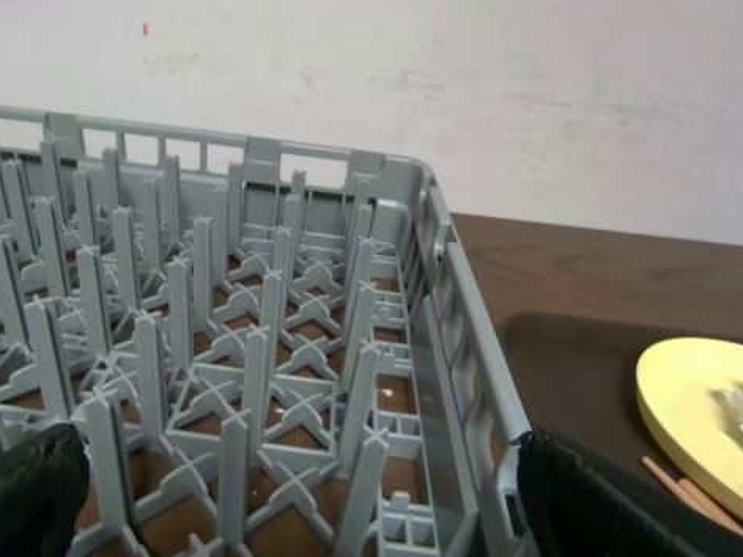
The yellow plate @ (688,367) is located 40.5 centimetres from the end effector's fingertips.
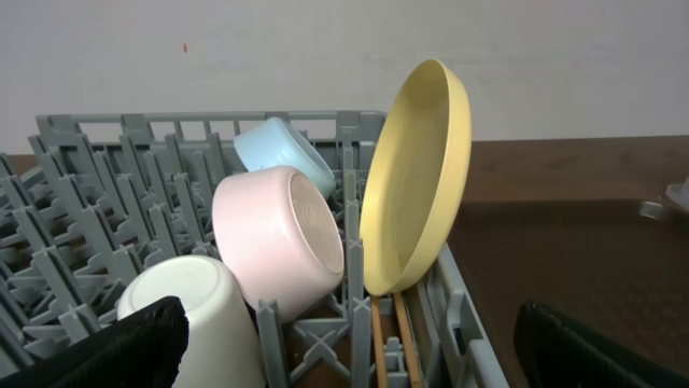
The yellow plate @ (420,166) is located 23.4 centimetres from the end effector's fingertips.
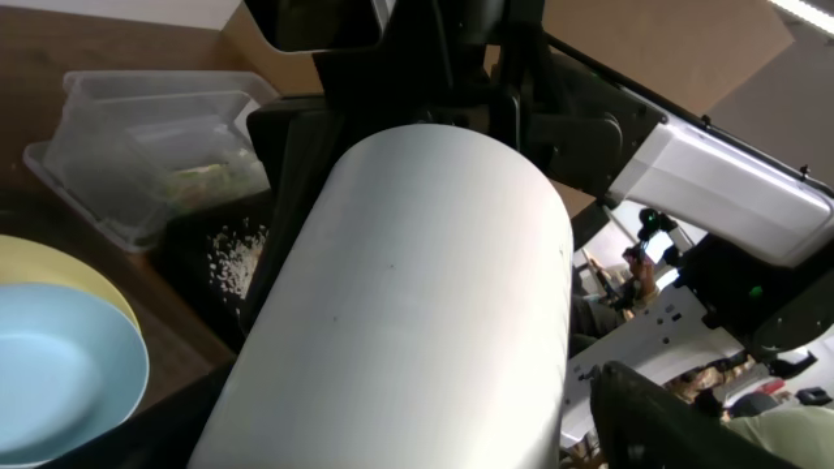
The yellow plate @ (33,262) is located 38.0 centimetres from the end effector's fingertips.
